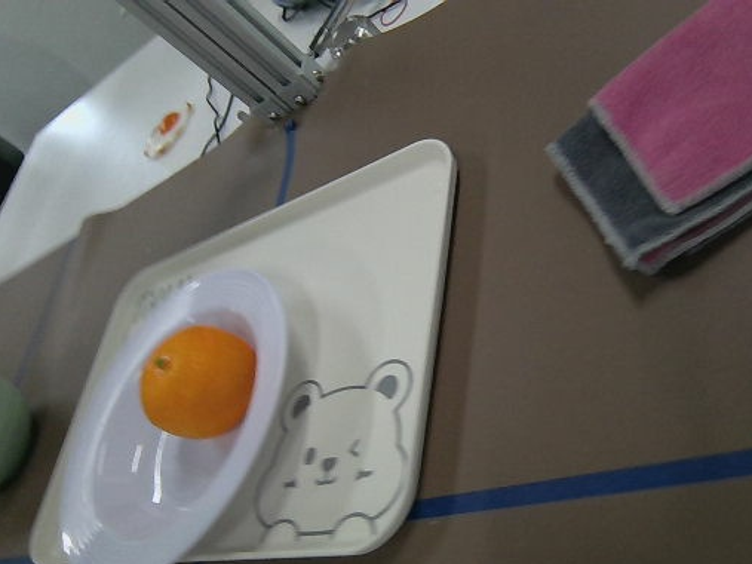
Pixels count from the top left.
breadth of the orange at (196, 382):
6.8 centimetres
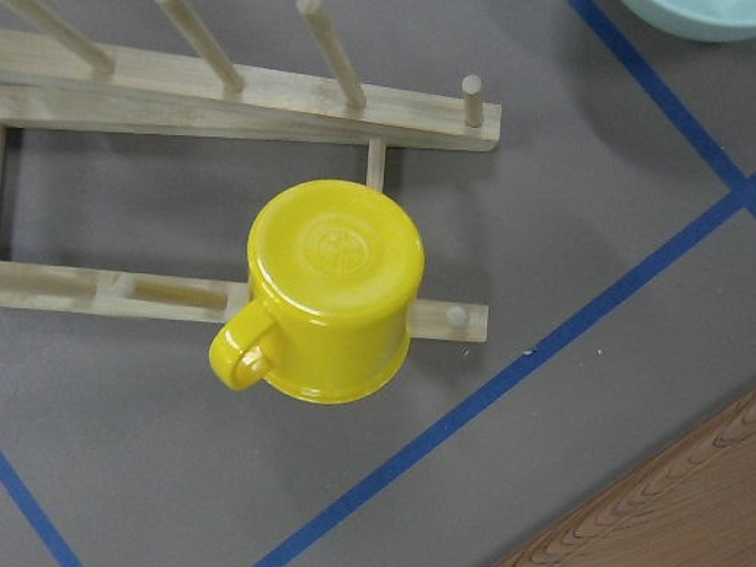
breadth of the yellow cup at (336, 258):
5.7 centimetres
